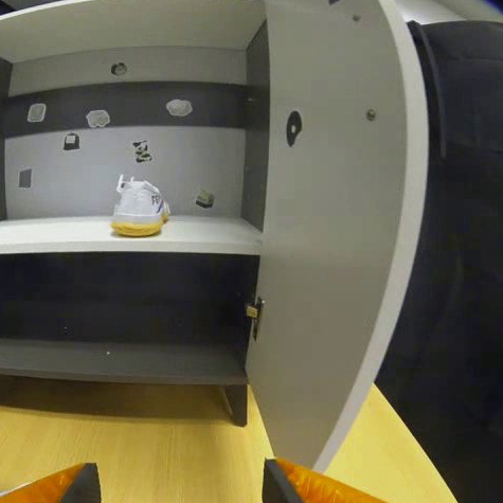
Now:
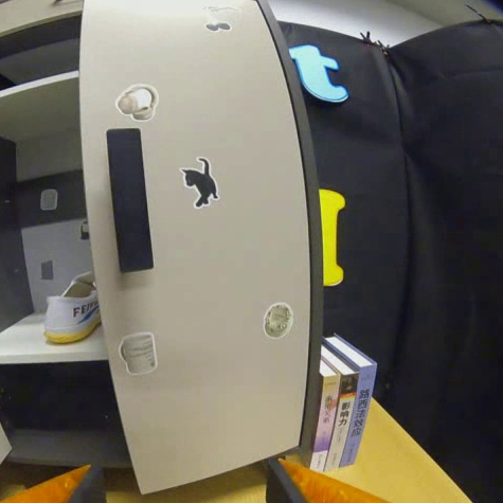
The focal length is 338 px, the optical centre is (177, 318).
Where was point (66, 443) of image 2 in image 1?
[18, 351]
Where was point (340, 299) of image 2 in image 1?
hidden
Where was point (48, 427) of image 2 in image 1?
[3, 335]
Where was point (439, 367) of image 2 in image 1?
[419, 329]
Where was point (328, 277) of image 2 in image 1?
hidden
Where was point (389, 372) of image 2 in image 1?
hidden
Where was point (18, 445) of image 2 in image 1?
out of view
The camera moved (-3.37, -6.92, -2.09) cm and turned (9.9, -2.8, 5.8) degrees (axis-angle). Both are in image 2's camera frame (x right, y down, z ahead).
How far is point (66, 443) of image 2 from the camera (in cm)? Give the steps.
Match in image 1: (18, 351)
Lens distortion: too large to triangulate
Estimated depth ≈ 51.2 cm
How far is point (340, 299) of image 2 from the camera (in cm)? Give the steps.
Match in image 1: hidden, so can't triangulate
Estimated depth ≈ 88.4 cm
